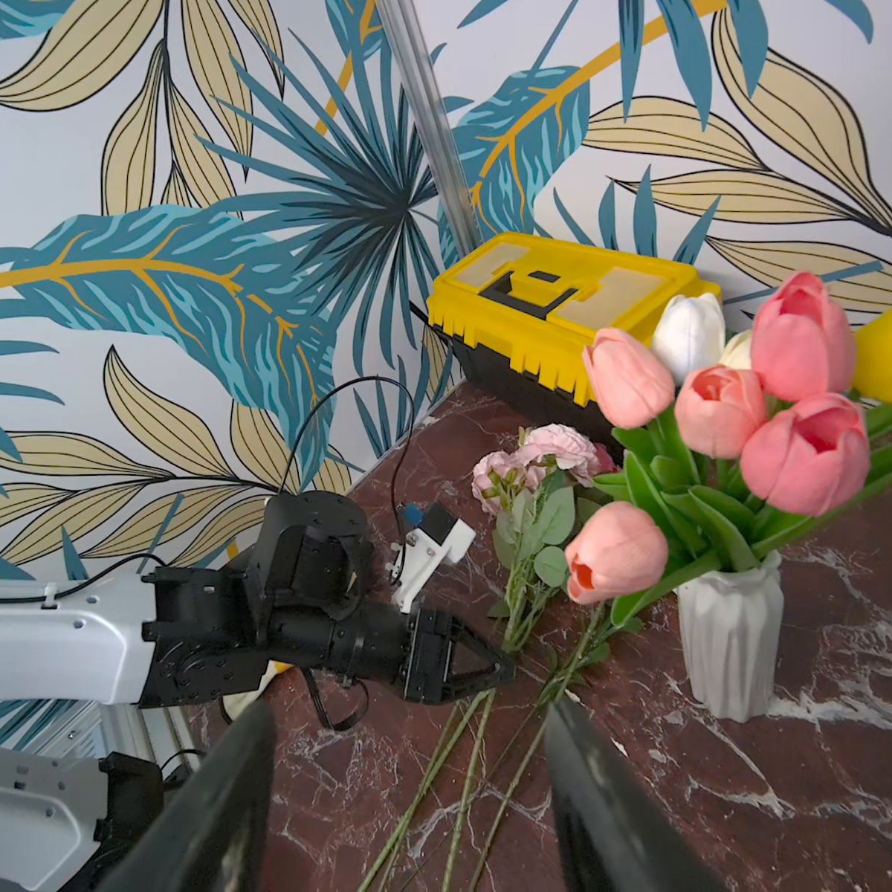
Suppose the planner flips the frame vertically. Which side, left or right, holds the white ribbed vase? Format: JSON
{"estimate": "right"}
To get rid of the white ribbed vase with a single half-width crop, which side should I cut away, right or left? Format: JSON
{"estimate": "right"}
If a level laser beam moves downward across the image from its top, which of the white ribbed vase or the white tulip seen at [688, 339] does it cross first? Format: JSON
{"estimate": "the white tulip"}
